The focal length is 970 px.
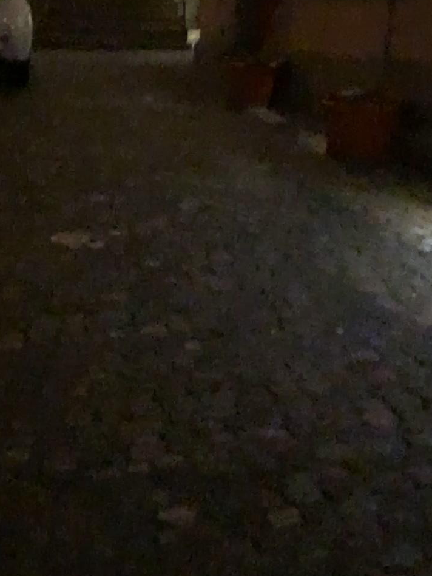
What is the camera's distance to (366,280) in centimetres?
400

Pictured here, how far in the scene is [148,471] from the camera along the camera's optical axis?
8.40 ft

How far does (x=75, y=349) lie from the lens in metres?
3.26

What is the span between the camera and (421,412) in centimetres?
293

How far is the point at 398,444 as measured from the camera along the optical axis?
2738 millimetres

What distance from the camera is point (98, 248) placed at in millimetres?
4218

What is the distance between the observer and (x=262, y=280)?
12.9ft

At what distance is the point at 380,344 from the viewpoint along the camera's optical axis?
3399 millimetres

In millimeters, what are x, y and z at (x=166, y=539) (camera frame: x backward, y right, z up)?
(-2273, -116, -585)

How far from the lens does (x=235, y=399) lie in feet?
9.75
